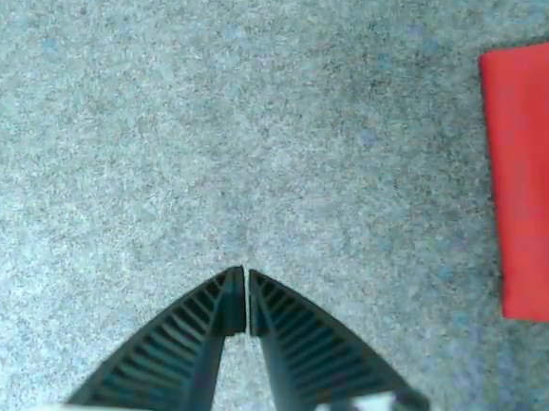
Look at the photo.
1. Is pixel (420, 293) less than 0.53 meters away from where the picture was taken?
yes
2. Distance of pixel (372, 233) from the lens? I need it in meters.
0.261 meters
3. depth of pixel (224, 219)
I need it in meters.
0.273 meters
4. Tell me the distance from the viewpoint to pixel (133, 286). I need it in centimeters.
28.3 centimeters
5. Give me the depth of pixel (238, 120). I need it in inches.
10.6 inches
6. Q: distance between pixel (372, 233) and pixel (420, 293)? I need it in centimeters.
4.6 centimeters
